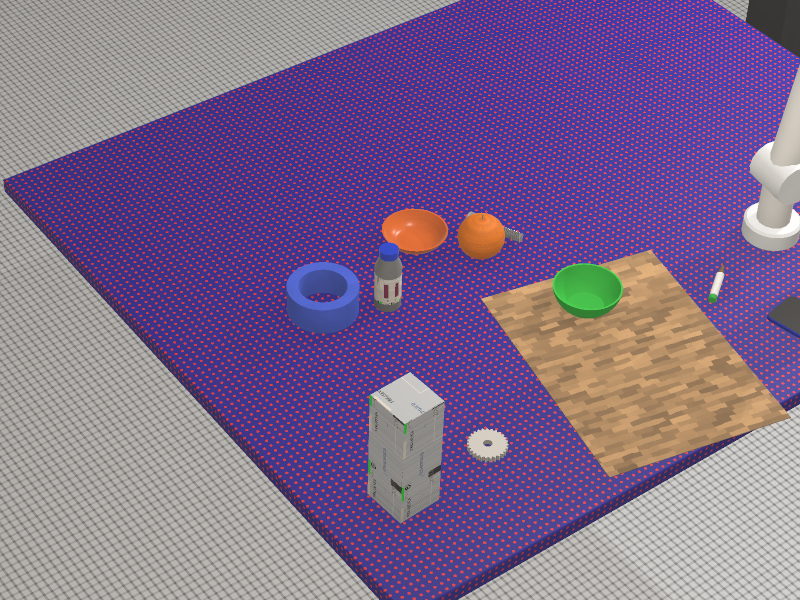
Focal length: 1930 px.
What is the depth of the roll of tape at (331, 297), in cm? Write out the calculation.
Real span ≈ 10.8 cm
Endpoints: (287, 297), (358, 297)
Span in pixels = 358 - 287 = 71 px
Distance = focal length * real span / span in pixels = 1930 * 10.8 / 71 = 293.6 cm
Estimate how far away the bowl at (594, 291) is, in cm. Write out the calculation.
Real span ≈ 10.7 cm
Endpoints: (553, 291), (622, 291)
Span in pixels = 622 - 553 = 69 px
Distance = focal length * real span / span in pixels = 1930 * 10.7 / 69 = 299.3 cm
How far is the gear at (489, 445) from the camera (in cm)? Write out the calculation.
Real span ≈ 5.9 cm
Endpoints: (467, 445), (508, 445)
Span in pixels = 508 - 467 = 41 px
Distance = focal length * real span / span in pixels = 1930 * 5.9 / 41 = 277.7 cm
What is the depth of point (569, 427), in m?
2.819
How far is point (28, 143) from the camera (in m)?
4.560
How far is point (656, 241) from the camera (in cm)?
313.9
